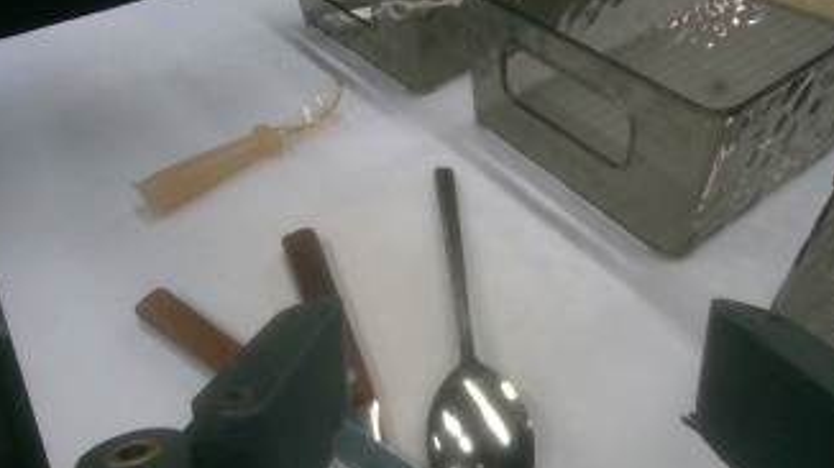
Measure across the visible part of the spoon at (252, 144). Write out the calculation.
Actual size ≈ 12.8 cm
Edges: (144, 201), (339, 100)
Apparent size = √((339 - 144)² + (201 - 100)²) = 220 px
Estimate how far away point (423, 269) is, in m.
0.255
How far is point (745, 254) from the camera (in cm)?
25.0
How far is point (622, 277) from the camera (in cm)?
24.5
